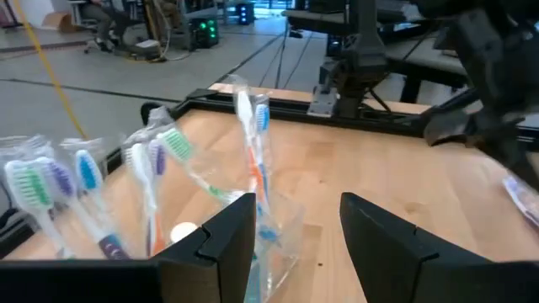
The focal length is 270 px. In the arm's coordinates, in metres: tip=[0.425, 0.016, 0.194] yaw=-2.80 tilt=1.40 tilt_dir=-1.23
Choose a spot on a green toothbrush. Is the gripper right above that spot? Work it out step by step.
Green toothbrush: at (29, 188)
Where the gripper would land: below the image
Offset right in the image ≈ -0.142 m
Offset up in the image ≈ 0.033 m
Image right, in the arm's axes = (cos(yaw), sin(yaw)) = (cos(-2.80), sin(-2.80)) = (-0.942, -0.335)
Image up, in the arm's axes = (-sin(yaw), cos(yaw)) = (0.335, -0.942)
Move = offset right · image right + offset up · image up = -0.142 · (-0.942, -0.335) + 0.033 · (0.335, -0.942) = (0.145, 0.016) m
New position = tip + move = (0.425, 0.016) + (0.145, 0.016) = (0.570, 0.032) m
Length of the move = √(0.145² + 0.016²) = 0.146 m
Lined up (within 0.02 m)? 0.146 ≥ 0.02, so no
